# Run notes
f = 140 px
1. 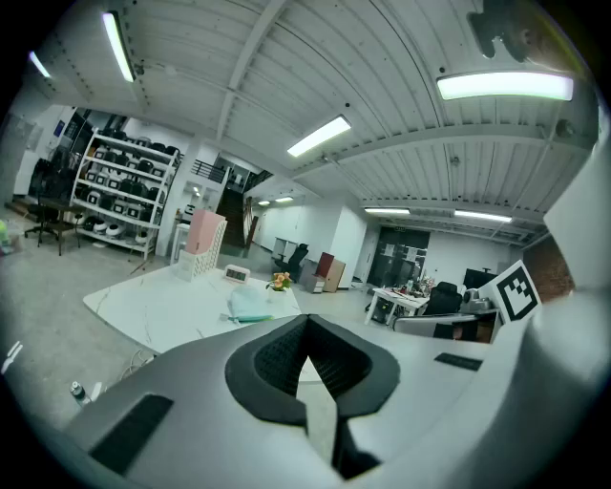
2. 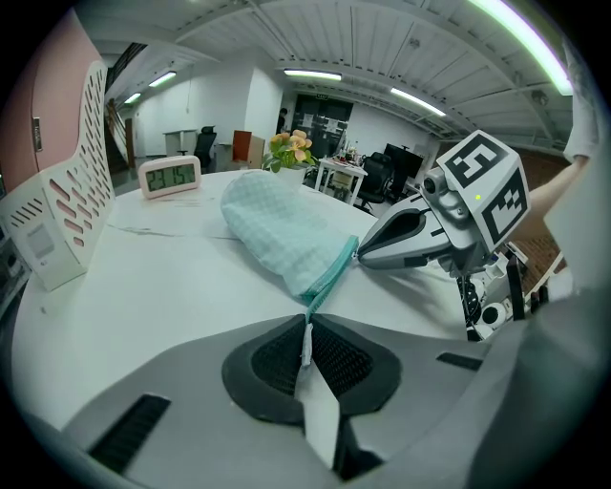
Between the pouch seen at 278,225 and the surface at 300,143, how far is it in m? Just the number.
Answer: 0.22
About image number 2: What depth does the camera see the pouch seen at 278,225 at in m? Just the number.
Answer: 0.16
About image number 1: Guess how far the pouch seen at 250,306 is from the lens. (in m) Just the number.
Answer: 0.48
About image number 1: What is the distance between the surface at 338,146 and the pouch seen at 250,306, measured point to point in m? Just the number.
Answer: 2.74
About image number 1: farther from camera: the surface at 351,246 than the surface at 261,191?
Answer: No.
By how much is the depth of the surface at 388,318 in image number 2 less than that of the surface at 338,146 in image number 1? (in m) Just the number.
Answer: 2.12
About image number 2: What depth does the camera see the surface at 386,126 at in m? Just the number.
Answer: 3.26
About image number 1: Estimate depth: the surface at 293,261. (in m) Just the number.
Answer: 3.76
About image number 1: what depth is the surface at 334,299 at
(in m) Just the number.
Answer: 3.22
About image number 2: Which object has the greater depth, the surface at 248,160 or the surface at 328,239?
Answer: surface at 248,160
